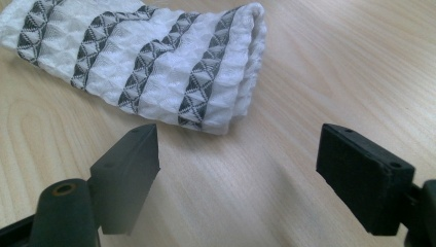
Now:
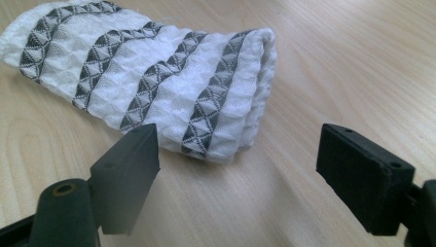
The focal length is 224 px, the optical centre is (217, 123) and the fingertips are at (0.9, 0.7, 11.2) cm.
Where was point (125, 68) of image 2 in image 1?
[122, 47]
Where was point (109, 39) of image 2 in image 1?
[105, 20]
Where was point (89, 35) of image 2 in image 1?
[85, 16]
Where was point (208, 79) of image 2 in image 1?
[202, 54]
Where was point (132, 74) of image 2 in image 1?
[128, 52]
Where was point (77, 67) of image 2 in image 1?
[74, 47]
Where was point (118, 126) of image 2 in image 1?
[116, 102]
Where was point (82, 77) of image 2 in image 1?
[80, 57]
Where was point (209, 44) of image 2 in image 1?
[201, 23]
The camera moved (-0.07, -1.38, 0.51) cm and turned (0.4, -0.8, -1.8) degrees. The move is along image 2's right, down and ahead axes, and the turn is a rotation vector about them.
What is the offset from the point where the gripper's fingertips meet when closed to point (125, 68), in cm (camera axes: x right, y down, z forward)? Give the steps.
In image 1: (122, 47)
Lens distortion: small
Corrected for the turn = (122, 47) rotated by (-0.4, 0.8, 1.8) degrees = (128, 46)
Parallax in y = 46 - 68 = -22 px
Pixels from centre = 46 - 123 = -77 px
Depth = (focal length * move down - pixels from centre * move ahead) / parallax = (224 * (-1.38) - (-77) * 0.51) / (-22) = (-309.12 - (-39.27)) / (-22) = -269.85 / (-22) = 12.3 cm
Right of the camera = (x - centre x) * depth / focal length = (125 - 217) * 12.3 / 224 = -5.1 cm
Down from the camera = (y - centre y) * depth / focal length = (68 - 123) * 12.3 / 224 = -3.0 cm
Offset = (right, down, depth) - fingertips = (-5.1, -3.0, 12.3) - (0.9, 0.7, 11.2) = (-6.0, -3.7, 1.1) cm
Between the fingers? no
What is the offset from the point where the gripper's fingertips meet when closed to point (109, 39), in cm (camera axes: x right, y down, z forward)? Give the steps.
In image 1: (105, 20)
Lens distortion: small
Corrected for the turn = (105, 20) rotated by (-0.4, 0.8, 1.8) degrees = (112, 19)
Parallax in y = 19 - 39 = -20 px
Pixels from centre = 19 - 123 = -104 px
Depth = (focal length * move down - pixels from centre * move ahead) / parallax = (224 * (-1.38) - (-104) * 0.51) / (-20) = (-309.12 - (-53.04)) / (-20) = -256.08 / (-20) = 12.8 cm
Right of the camera = (x - centre x) * depth / focal length = (109 - 217) * 12.8 / 224 = -6.2 cm
Down from the camera = (y - centre y) * depth / focal length = (39 - 123) * 12.8 / 224 = -4.8 cm
Offset = (right, down, depth) - fingertips = (-6.2, -4.8, 12.8) - (0.9, 0.7, 11.2) = (-7.1, -5.5, 1.6) cm
Between the fingers? no
